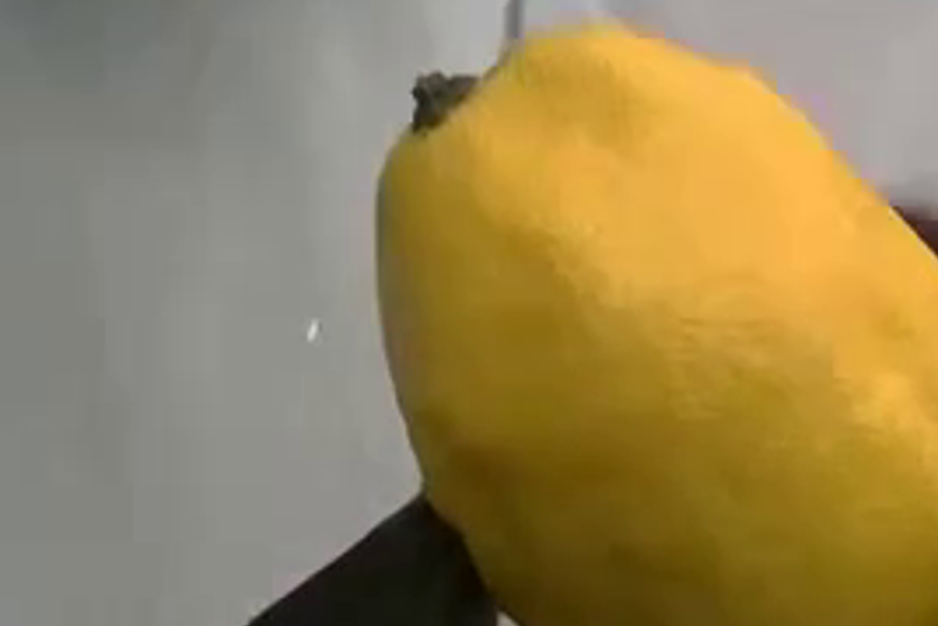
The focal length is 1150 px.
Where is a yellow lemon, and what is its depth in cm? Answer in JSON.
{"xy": [705, 400], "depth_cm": 8.1}
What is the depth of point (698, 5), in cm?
38.6
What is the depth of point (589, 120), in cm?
8.7
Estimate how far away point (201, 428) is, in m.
0.316
